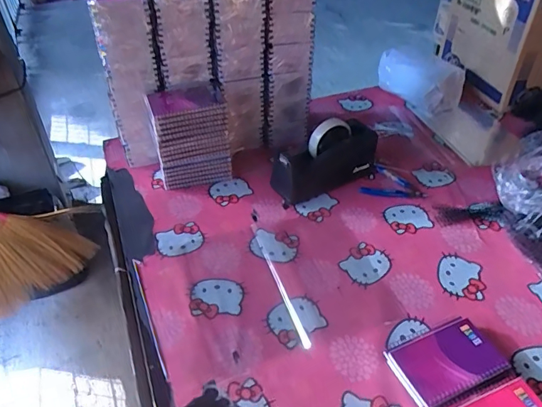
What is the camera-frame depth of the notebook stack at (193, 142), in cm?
87.7
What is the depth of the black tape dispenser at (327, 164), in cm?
87.0
